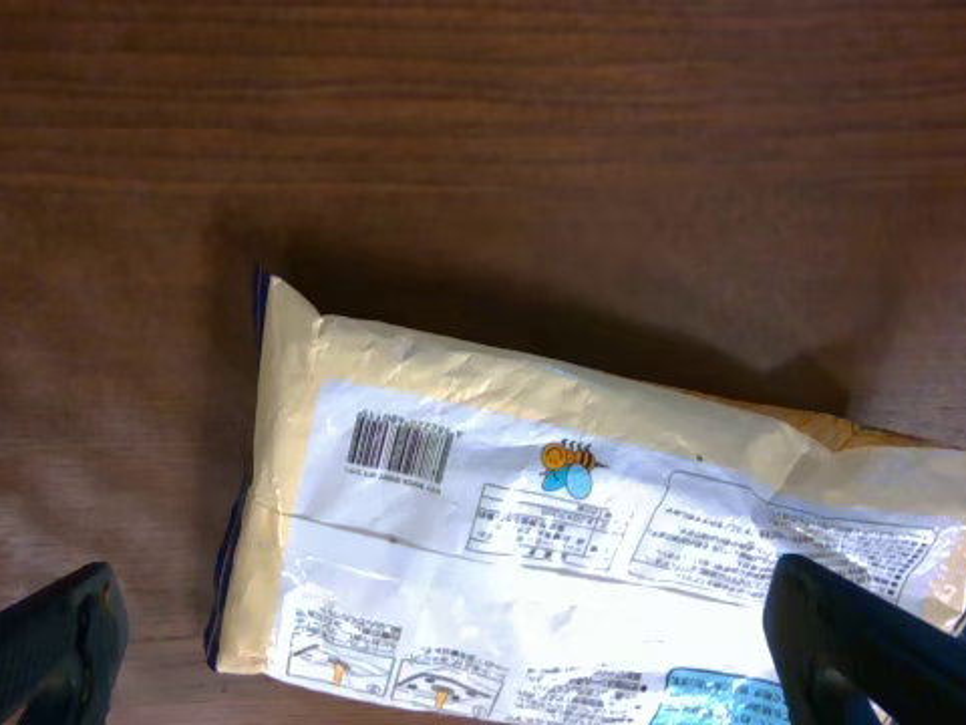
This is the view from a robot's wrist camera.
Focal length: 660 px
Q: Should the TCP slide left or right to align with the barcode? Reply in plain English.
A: Pretty sure it's left.
